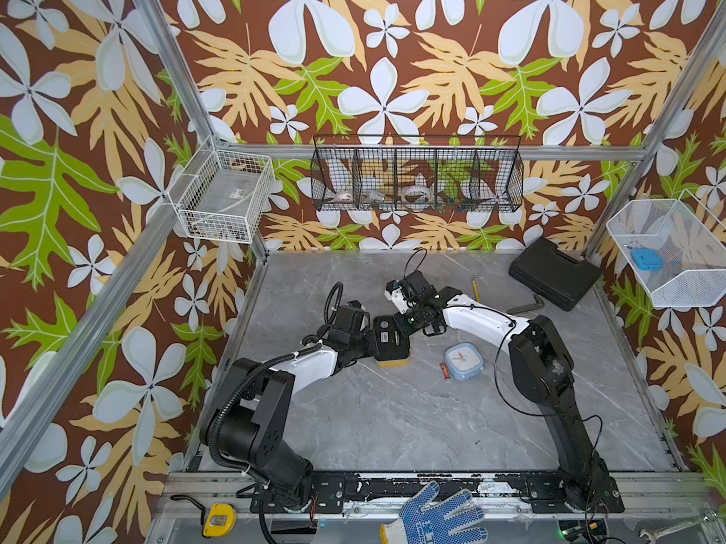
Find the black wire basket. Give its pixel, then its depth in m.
(397, 171), 0.983 m
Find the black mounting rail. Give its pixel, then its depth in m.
(501, 492), 0.768 m
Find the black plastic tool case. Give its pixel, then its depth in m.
(565, 278), 1.104 m
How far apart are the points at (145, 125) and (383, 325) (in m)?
0.71
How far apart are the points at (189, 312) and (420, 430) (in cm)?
65.1
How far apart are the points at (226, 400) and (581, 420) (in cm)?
59.8
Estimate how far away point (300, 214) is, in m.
1.14
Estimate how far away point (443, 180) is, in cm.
100.4
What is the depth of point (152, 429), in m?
0.73
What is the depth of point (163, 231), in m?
0.72
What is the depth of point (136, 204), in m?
0.68
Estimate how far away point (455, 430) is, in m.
0.85
